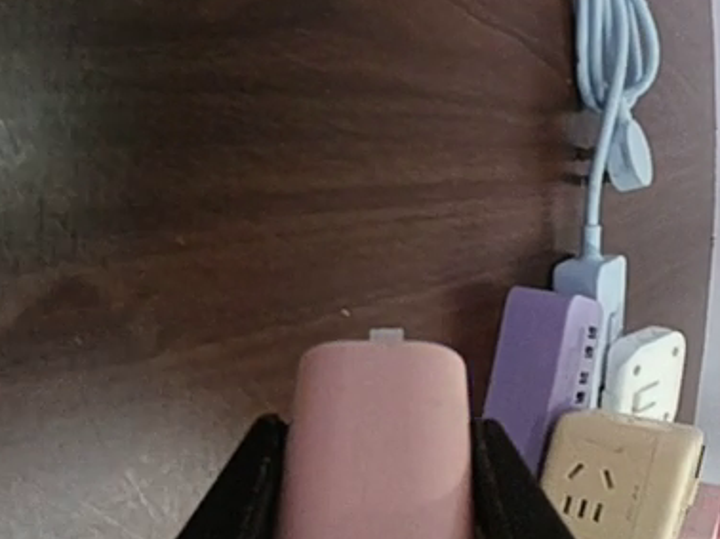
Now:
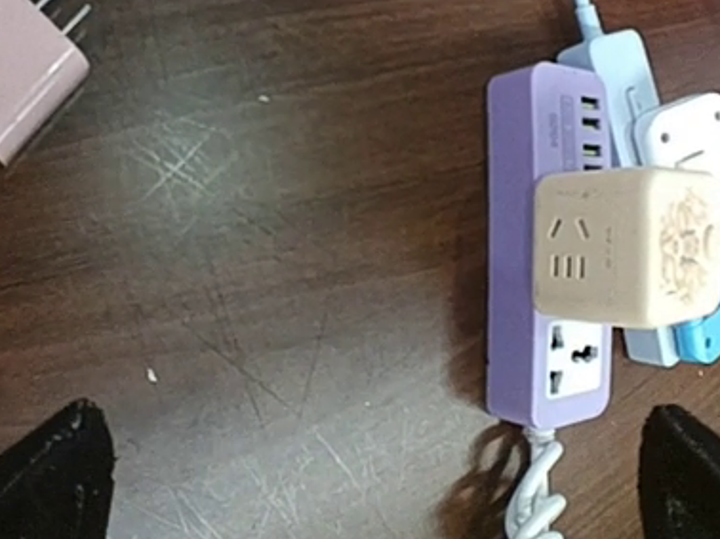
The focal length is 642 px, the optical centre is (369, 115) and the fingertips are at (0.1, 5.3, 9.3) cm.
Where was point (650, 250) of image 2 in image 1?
[673, 512]
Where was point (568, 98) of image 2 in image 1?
[583, 329]
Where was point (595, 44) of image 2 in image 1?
[602, 272]
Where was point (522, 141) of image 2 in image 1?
[541, 368]
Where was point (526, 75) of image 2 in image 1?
[562, 306]
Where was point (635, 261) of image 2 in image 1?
[658, 520]
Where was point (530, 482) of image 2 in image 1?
out of view
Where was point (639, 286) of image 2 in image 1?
out of view
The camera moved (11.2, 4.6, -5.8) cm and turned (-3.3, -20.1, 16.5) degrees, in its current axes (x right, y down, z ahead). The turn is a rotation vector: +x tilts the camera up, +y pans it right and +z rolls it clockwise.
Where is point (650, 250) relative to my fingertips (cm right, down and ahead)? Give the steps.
Match in image 1: (673, 512)
Lens distortion: too large to triangulate
Estimated depth ≈ 19.7 cm
Right of the camera ≈ 9.3 cm
Down from the camera ≈ 4.5 cm
From the fingertips = (right, down, depth) - fingertips = (9.3, 4.5, 19.7) - (0.1, 5.3, 9.3) = (9.2, -0.8, 10.4) cm
Between the fingers? no
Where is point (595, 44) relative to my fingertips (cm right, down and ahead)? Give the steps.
Match in image 1: (602, 272)
Lens distortion: large, but it has little effect on this depth
Without the rotation = (602, 272) rotated by (3.3, 20.1, -16.5) degrees = (943, 140)
Disparity in x = 943 - 595 = 348 px
Pixels from centre = 943 - 369 = 574 px
Depth = (focal length * move right - pixels from centre * move ahead) / disparity = (642 * 11.2 - 574 * (-5.8)) / 348 = (7190.4 - (-3329.2)) / 348 = 10519.6 / 348 = 30.2 cm
Right of the camera ≈ 11.1 cm
Down from the camera ≈ -3.5 cm
From the fingertips = (right, down, depth) - fingertips = (11.1, -3.5, 30.2) - (0.1, 5.3, 9.3) = (11.0, -8.8, 20.9) cm
Between the fingers? no
